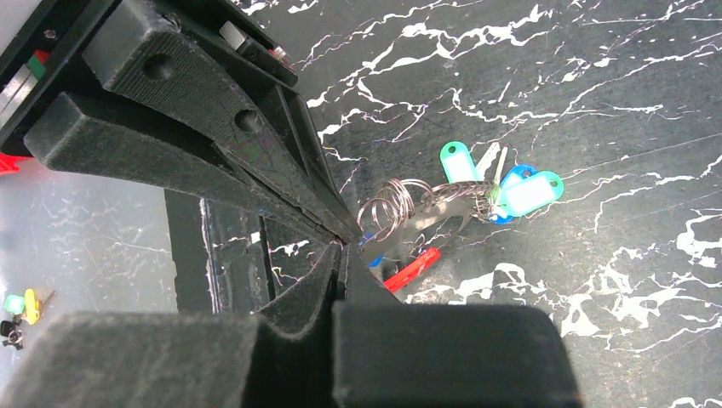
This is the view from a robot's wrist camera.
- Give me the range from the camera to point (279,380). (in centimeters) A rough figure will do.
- 5 cm from the camera.
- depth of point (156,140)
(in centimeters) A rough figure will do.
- I'd say 11 cm.
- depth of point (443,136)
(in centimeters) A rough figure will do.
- The camera is 30 cm from point (443,136).
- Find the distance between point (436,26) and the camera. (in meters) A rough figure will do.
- Somewhere near 0.31 m.
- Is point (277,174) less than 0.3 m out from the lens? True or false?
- true
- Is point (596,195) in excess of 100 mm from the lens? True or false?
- true
